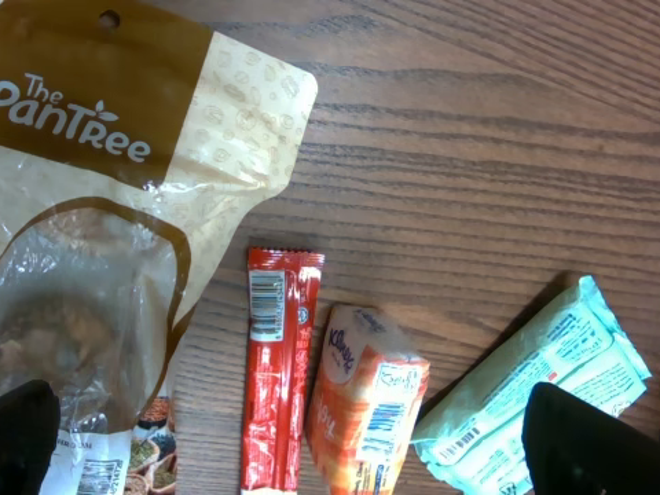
the teal packet near <569, 351> distance along gripper axis: 4.3 inches
gripper tip distance to the red stick pack near <282, 270>: 4.1 inches
lateral move to align with the teal packet near <569, 351>: Right 5.7 inches
